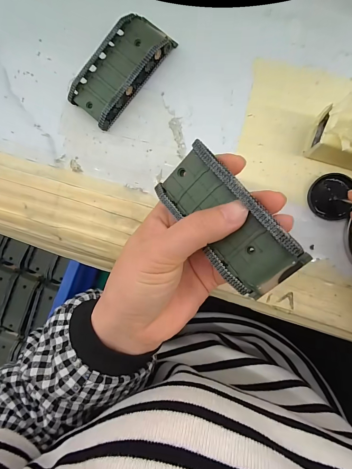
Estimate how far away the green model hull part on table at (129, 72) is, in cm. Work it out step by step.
Endpoints: (154, 25), (83, 110)
Physical size ≈ 9.6 cm
Size in the image = sqrt((154 - 83)^2 + (110 - 25)^2) = 111 px
Focal length ≈ 270 px
Depth = focal length * physical size / size in the image = 270 * 9.6 / 111 = 23.4 cm
